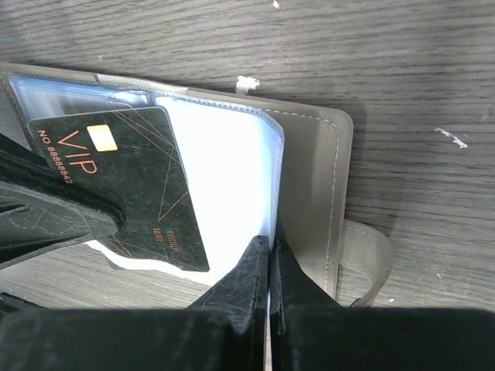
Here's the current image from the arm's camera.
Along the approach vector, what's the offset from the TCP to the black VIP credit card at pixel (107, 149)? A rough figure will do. It's 3 cm.
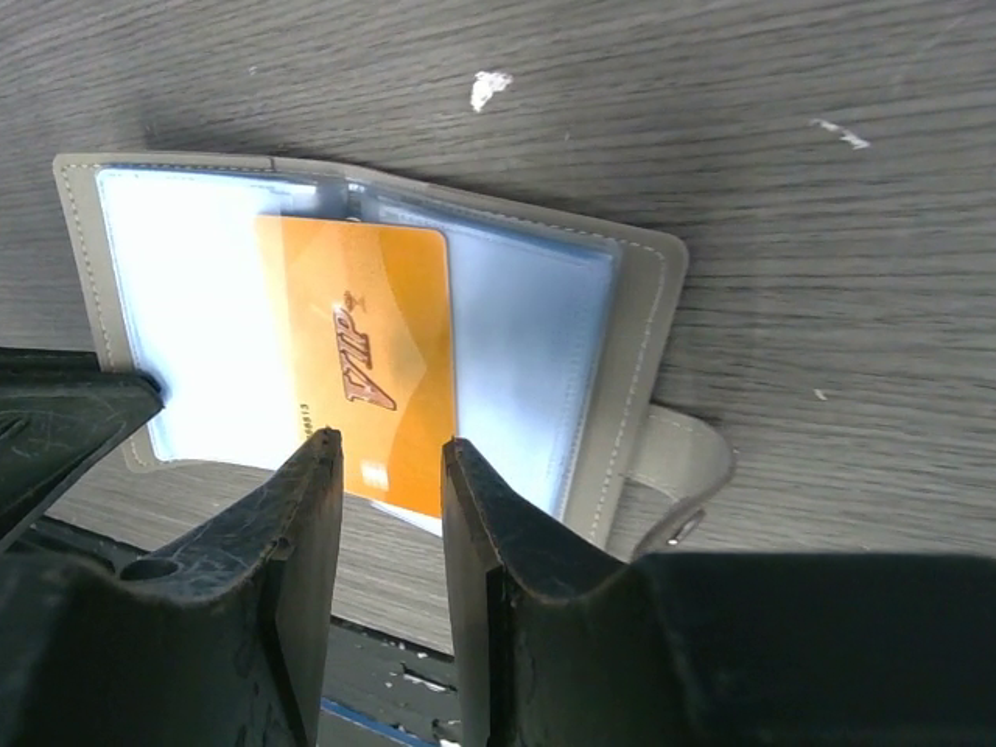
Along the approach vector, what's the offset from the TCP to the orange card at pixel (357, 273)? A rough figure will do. It's 4 cm.
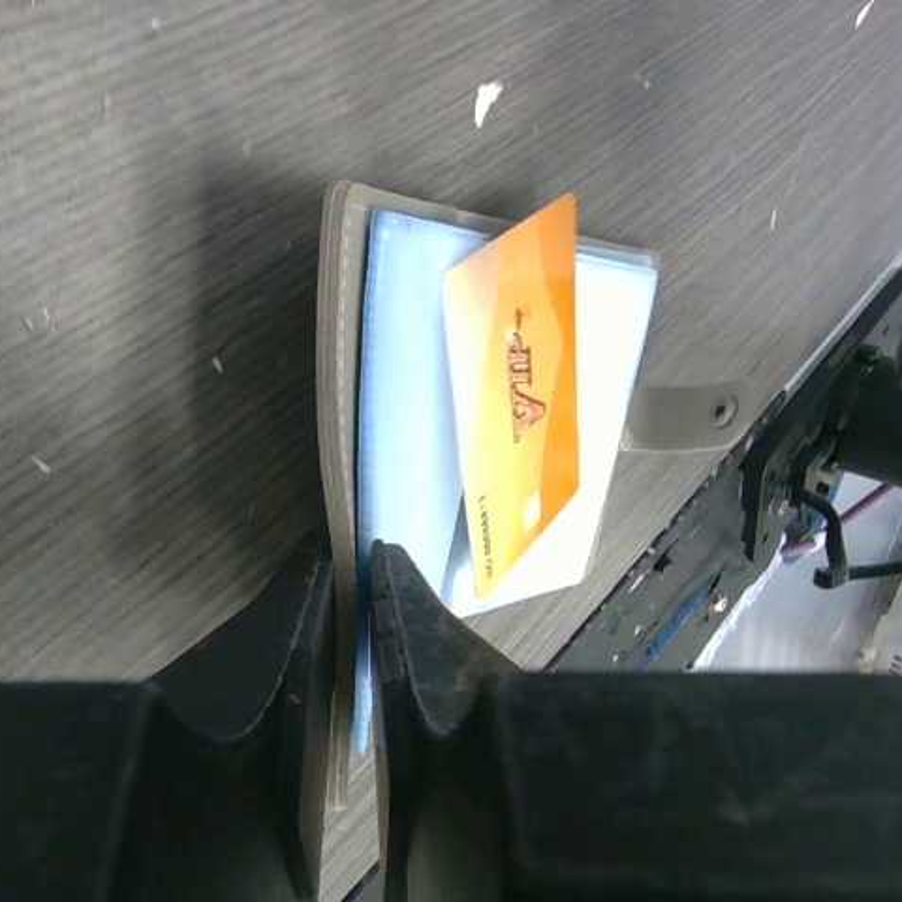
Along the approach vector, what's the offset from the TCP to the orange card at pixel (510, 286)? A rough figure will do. It's 6 cm.
